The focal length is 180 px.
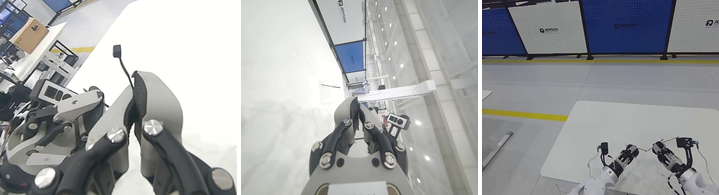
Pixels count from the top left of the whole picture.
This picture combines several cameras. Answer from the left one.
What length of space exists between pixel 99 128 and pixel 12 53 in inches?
78.38

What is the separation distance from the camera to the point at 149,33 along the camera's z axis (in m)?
0.469

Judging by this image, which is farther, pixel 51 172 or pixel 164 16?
pixel 164 16

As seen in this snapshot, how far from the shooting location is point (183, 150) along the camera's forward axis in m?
0.077

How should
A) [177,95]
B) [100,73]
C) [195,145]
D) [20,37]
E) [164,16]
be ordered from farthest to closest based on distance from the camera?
1. [20,37]
2. [100,73]
3. [164,16]
4. [177,95]
5. [195,145]

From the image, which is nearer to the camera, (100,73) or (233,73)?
(233,73)

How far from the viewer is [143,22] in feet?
1.711

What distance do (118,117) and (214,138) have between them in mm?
185

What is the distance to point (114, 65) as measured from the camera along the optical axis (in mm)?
503

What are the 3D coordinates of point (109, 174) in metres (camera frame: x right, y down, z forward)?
(-0.003, 0.036, 0.088)

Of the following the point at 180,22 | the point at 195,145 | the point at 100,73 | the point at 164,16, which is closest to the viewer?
the point at 195,145

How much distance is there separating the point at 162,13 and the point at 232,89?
336 millimetres

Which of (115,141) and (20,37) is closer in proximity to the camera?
(115,141)

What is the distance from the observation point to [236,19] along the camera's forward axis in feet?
0.963

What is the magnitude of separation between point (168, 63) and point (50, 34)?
5.266 feet

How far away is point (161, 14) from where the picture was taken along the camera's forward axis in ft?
1.566

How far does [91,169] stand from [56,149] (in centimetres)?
14.9

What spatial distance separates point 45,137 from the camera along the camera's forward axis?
20.5 centimetres

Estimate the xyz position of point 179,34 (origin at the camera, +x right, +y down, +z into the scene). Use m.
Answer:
(0.141, -0.145, 0.382)

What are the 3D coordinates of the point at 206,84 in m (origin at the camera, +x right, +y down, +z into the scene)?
(0.146, -0.022, 0.274)

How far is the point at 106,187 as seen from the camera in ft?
0.287

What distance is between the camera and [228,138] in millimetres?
213

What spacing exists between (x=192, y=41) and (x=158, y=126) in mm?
318
